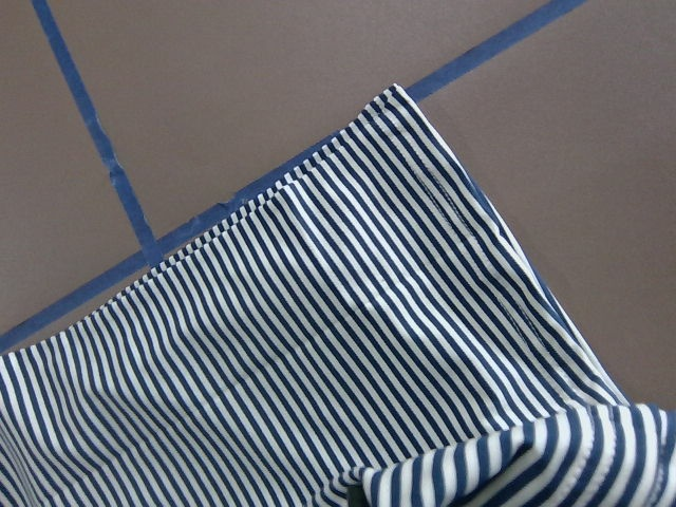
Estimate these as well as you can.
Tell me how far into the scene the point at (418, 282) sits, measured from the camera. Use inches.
9.6 inches
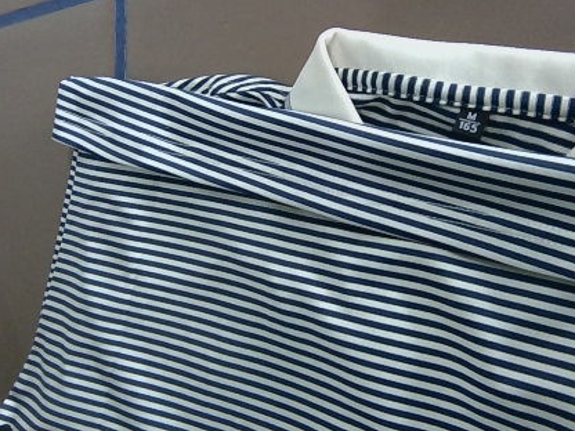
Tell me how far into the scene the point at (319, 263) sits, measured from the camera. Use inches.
10.4 inches
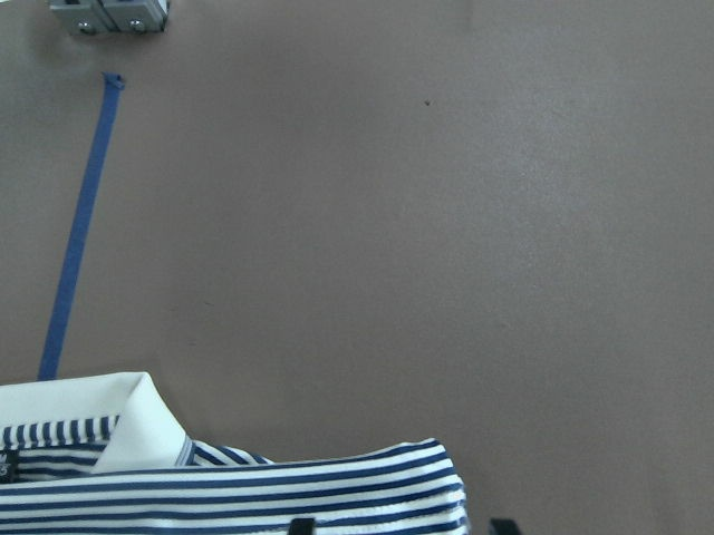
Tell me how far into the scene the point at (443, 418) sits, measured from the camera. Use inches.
9.2 inches
